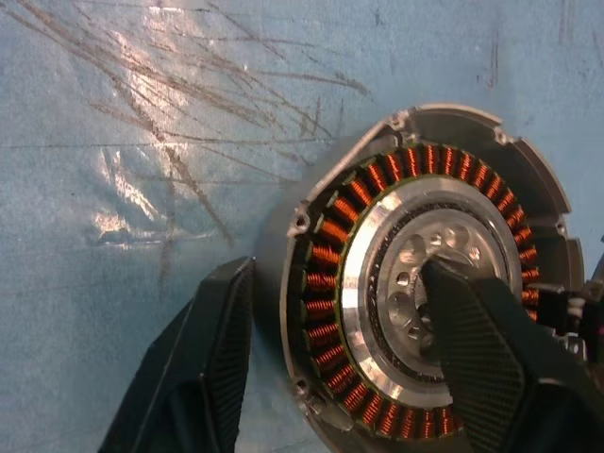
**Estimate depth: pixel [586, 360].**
It's roughly 110mm from the lens.

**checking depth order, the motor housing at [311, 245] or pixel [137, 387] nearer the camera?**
Pixel [137, 387] is closest.

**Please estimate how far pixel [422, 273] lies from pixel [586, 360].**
Straight line: 60mm.

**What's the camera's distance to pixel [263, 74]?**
It's about 110mm away.

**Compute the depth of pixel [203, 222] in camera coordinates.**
Approximately 103mm.

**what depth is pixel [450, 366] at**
89mm from the camera.

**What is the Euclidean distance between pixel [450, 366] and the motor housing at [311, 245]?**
Around 44mm, point to point.

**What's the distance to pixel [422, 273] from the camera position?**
That's 101mm.

